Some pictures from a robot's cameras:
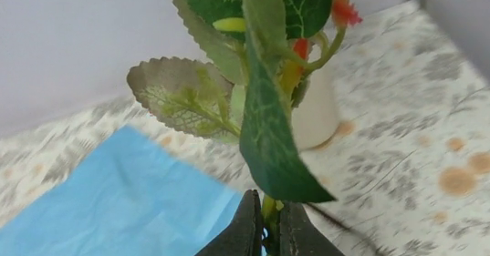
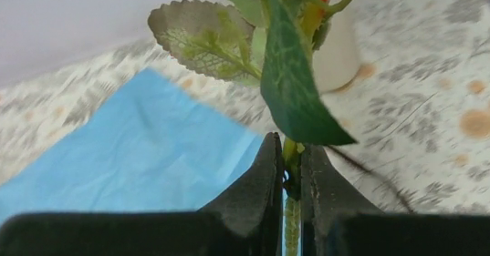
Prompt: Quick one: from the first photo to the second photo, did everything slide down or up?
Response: up

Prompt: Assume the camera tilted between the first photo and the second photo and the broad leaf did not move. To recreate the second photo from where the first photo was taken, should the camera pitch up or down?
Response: down

